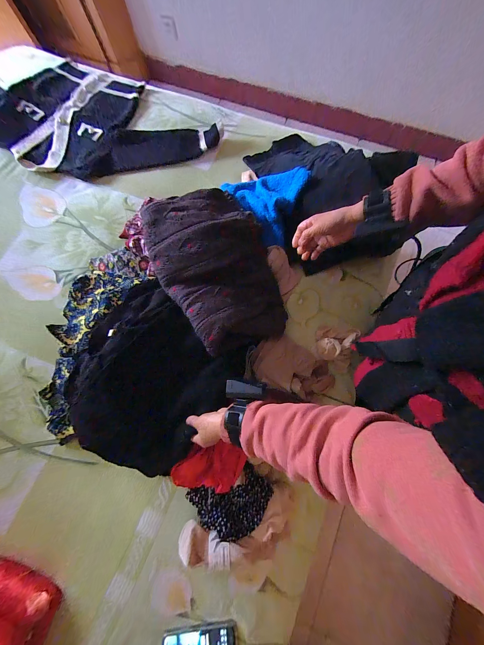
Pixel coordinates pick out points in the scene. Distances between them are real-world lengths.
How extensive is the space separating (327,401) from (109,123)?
1.16 meters

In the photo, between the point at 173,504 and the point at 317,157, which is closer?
the point at 173,504

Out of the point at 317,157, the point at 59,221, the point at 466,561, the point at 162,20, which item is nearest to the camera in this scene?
the point at 466,561

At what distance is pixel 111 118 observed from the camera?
786 millimetres

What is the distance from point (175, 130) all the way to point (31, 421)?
40.16 inches

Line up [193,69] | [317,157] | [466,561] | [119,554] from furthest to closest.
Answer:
[193,69]
[317,157]
[119,554]
[466,561]

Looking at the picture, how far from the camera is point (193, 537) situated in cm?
50.3

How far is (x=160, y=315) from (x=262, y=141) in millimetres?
733

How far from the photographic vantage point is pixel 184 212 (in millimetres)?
548

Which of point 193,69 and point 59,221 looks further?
point 193,69

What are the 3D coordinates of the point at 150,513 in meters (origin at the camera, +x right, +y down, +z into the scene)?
(-0.224, 0.467, 0.538)

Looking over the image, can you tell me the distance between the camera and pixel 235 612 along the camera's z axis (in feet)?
1.64

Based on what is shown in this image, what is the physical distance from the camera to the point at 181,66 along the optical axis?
1.38 m

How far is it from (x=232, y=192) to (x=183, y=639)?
1.11 m

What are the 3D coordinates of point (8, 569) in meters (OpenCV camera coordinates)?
(-0.546, 0.577, 0.515)

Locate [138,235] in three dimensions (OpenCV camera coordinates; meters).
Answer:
(-0.308, -0.257, 0.655)

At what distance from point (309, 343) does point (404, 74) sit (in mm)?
890

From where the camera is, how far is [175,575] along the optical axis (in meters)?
0.52

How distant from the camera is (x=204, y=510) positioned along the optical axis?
0.51 meters

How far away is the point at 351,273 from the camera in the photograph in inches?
26.34

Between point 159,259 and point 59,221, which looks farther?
point 59,221

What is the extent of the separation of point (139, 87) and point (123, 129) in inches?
10.10

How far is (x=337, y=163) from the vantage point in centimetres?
59.2
